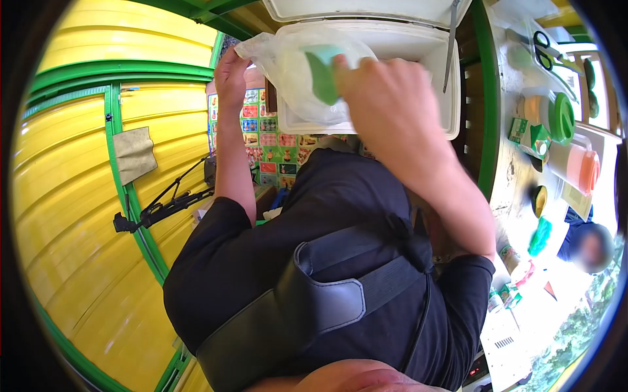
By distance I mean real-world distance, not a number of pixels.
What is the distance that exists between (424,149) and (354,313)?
0.146 m

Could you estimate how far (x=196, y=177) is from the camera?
0.967 m

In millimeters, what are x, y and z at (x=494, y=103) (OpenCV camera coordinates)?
(454, -228, 347)

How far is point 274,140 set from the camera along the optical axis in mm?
1318

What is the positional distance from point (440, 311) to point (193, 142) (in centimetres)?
189.2

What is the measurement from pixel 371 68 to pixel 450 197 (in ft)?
0.443

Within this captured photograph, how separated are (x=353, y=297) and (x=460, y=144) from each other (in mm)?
1436

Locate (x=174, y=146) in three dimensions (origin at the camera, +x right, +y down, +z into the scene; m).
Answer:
(-1.158, -0.340, 1.239)

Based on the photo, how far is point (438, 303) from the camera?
18.5 centimetres

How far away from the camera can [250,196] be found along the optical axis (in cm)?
40.5

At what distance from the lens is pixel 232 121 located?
0.320m

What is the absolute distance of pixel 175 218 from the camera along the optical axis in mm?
933

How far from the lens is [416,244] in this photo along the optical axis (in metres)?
0.219

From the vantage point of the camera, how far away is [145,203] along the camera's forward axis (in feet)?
2.638

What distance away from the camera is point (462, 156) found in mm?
1176

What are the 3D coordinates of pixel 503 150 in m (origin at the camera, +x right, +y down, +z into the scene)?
(0.475, -0.104, 0.361)
